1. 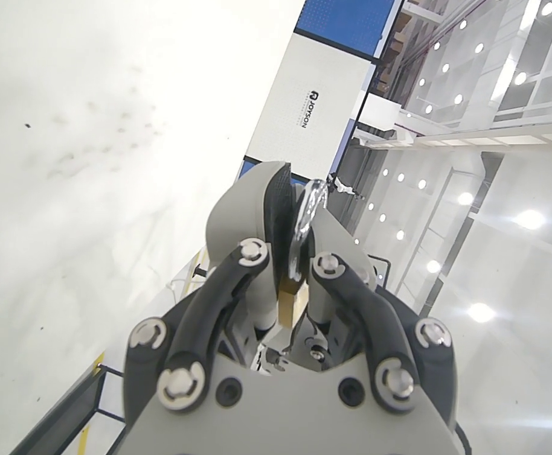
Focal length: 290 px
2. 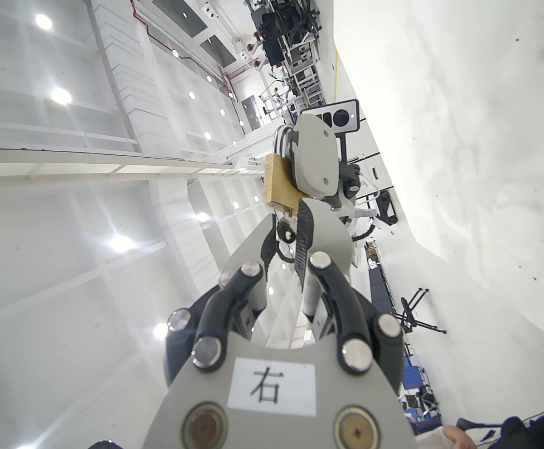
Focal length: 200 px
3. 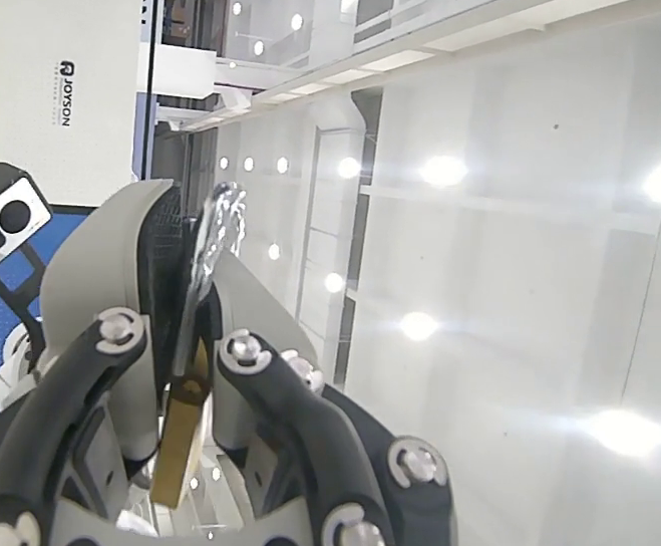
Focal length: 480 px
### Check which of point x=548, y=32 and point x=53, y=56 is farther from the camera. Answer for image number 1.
point x=548, y=32

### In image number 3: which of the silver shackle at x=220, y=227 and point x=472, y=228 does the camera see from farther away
point x=472, y=228

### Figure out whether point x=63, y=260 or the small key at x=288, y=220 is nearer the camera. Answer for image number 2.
small key at x=288, y=220

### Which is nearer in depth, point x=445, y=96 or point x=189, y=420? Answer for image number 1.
point x=189, y=420

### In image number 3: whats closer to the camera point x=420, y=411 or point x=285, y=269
point x=420, y=411

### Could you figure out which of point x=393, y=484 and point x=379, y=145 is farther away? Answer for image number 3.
point x=379, y=145

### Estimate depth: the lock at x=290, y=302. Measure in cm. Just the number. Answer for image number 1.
13

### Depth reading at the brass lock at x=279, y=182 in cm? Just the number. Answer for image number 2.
16

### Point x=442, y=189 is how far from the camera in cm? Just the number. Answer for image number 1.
571

